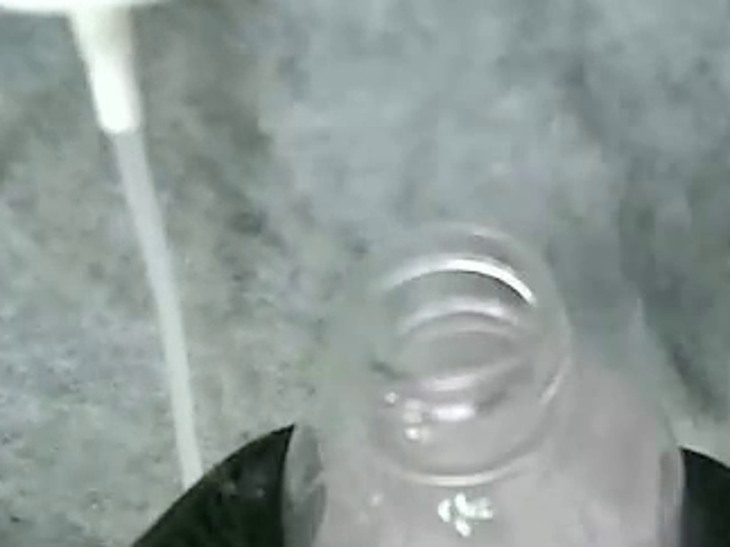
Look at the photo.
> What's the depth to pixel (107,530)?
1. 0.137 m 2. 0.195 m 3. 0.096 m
2
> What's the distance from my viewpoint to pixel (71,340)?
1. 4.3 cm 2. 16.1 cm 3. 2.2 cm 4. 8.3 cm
2
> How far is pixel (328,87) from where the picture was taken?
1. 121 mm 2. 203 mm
1
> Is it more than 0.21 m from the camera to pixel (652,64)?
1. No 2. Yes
1
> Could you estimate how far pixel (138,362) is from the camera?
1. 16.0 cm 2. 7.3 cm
1
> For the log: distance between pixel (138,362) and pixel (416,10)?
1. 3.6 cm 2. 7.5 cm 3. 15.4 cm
2
